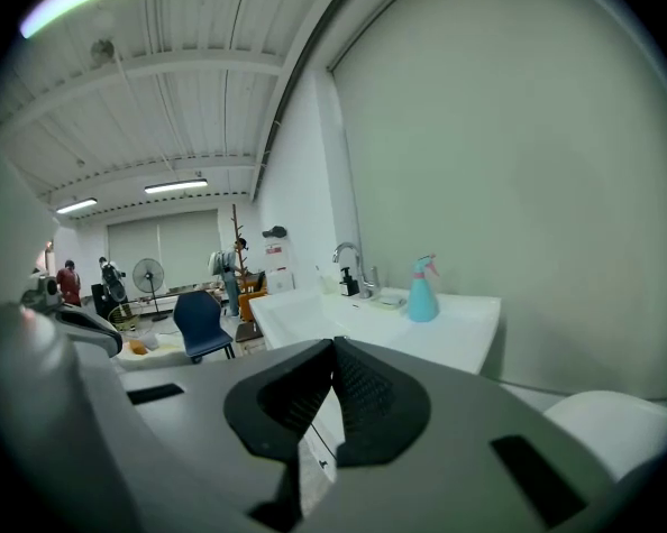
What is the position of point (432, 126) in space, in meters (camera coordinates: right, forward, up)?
(0.395, 0.486, 0.554)

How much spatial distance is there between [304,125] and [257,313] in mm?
1392

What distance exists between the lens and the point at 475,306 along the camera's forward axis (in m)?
0.395

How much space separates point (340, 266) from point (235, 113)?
2393mm

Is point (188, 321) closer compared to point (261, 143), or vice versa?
point (188, 321)

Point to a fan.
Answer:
(147, 275)

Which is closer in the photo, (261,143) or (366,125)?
(366,125)

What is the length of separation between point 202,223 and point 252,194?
57.29 inches

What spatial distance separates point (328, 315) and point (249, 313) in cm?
178.4

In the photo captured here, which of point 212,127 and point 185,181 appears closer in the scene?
point 212,127

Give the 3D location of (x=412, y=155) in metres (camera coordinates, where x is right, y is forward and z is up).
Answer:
(0.342, 0.604, 0.478)

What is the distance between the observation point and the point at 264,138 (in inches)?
75.12

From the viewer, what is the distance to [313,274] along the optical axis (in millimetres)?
1331

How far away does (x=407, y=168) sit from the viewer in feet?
2.115

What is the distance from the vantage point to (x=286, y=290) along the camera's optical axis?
186.9 cm

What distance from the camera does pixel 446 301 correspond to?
1.565 feet

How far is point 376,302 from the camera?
2.090 ft

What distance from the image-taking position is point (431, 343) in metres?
0.350
